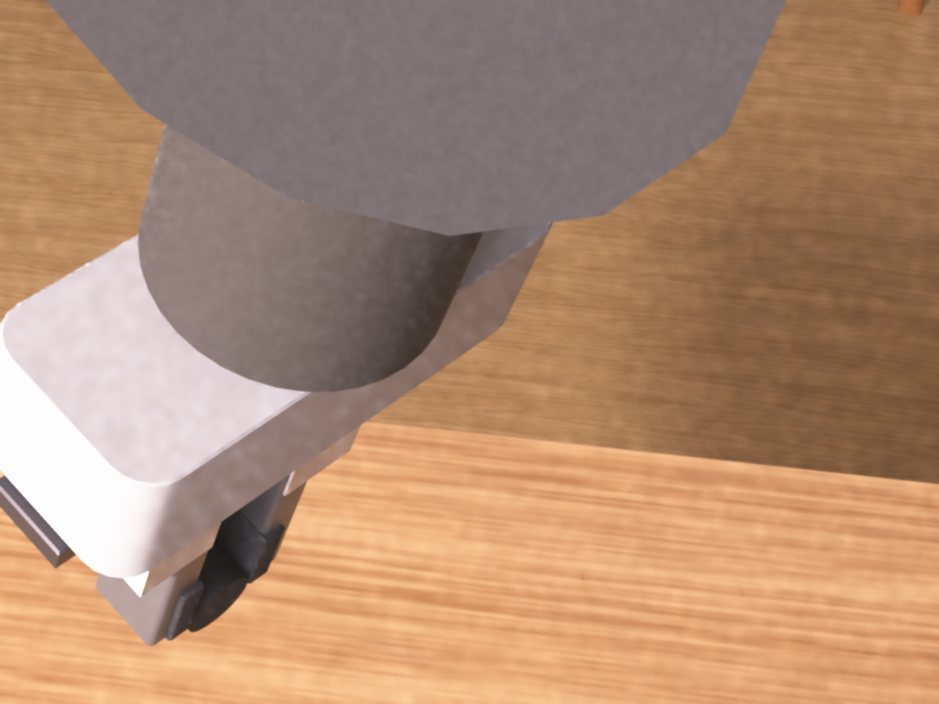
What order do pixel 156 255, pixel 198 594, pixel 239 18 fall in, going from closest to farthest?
pixel 239 18
pixel 156 255
pixel 198 594

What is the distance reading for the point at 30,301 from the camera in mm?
409

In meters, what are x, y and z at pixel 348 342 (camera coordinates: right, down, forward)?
(-0.021, -0.002, 0.399)

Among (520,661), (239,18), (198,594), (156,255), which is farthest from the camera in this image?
(520,661)

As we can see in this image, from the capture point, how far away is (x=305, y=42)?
0.975 feet

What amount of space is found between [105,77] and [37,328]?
1.950 metres

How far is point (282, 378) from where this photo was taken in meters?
0.406

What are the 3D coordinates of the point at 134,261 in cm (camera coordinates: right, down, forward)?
(-6.3, -1.7, 42.0)

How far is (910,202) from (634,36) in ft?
6.423

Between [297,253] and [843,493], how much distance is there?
0.592 m

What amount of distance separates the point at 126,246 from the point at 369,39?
140 millimetres

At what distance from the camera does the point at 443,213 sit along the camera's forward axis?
311mm

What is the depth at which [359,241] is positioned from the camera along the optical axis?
1.225 feet

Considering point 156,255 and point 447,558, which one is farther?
point 447,558

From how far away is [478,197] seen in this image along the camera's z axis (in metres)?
0.307

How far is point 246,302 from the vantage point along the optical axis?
1.285ft

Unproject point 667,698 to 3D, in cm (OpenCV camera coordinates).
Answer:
(7.6, 13.3, 86.3)

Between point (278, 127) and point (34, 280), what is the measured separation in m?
1.838

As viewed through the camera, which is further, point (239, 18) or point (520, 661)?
point (520, 661)

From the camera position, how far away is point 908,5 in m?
2.384

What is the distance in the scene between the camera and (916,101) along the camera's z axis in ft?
7.536

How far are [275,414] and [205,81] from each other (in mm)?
113

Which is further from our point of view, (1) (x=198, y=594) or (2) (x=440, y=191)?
(1) (x=198, y=594)
